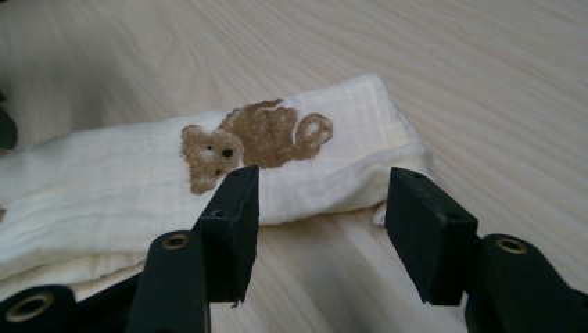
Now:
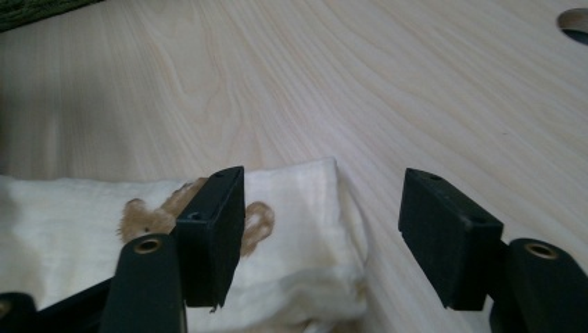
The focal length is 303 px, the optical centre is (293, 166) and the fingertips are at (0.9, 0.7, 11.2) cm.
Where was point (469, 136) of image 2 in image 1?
[403, 55]
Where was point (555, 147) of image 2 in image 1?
[473, 55]
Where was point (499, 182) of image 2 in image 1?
[432, 85]
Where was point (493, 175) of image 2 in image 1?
[426, 81]
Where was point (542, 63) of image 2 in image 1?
out of view
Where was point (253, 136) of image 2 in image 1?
[210, 78]
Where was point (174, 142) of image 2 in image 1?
[134, 92]
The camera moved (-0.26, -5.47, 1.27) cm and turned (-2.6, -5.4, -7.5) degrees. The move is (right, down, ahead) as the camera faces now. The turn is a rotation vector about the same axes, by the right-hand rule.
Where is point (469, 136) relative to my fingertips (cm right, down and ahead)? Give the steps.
Match in image 1: (403, 55)
Lens distortion: small
Corrected for the turn = (403, 55) rotated by (2.6, 5.4, 7.5) degrees = (454, 52)
Parallax in y = 52 - 136 = -84 px
Pixels from centre = 52 - 166 = -114 px
Depth = (focal length × move down - pixels from centre × move ahead) / parallax = (303 × (-5.47) - (-114) × 1.27) / (-84) = (-1657.41 - (-144.78)) / (-84) = -1512.63 / (-84) = 18.0 cm
Right of the camera = (x - centre x) × depth / focal length = (469 - 293) × 18.0 / 303 = 10.5 cm
Down from the camera = (y - centre y) × depth / focal length = (136 - 166) × 18.0 / 303 = -1.8 cm
Offset = (right, down, depth) - fingertips = (10.5, -1.8, 18.0) - (0.9, 0.7, 11.2) = (9.6, -2.5, 6.8) cm
Between the fingers? no
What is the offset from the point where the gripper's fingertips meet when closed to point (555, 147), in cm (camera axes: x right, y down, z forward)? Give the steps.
Match in image 1: (473, 55)
Lens distortion: small
Corrected for the turn = (473, 55) rotated by (2.6, 5.4, 7.5) degrees = (533, 60)
Parallax in y = 60 - 147 = -87 px
Pixels from centre = 60 - 166 = -106 px
Depth = (focal length × move down - pixels from centre × move ahead) / parallax = (303 × (-5.47) - (-106) × 1.27) / (-87) = (-1657.41 - (-134.62)) / (-87) = -1522.79 / (-87) = 17.5 cm
Right of the camera ≈ 15.3 cm
Down from the camera ≈ -1.1 cm
Offset = (right, down, depth) - fingertips = (15.3, -1.1, 17.5) - (0.9, 0.7, 11.2) = (14.4, -1.8, 6.3) cm
Between the fingers? no
